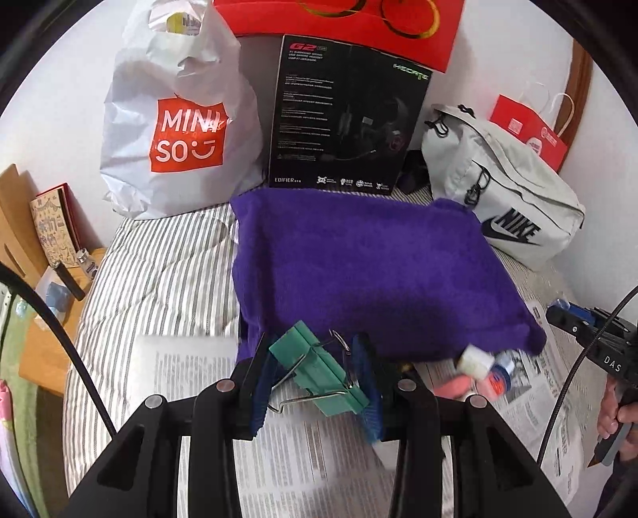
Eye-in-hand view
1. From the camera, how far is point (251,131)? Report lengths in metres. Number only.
0.257
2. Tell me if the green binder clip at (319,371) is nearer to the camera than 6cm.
no
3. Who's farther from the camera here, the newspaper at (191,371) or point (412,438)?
newspaper at (191,371)
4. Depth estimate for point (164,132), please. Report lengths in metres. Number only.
0.192
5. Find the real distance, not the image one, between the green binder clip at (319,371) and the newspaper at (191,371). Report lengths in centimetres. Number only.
13.6
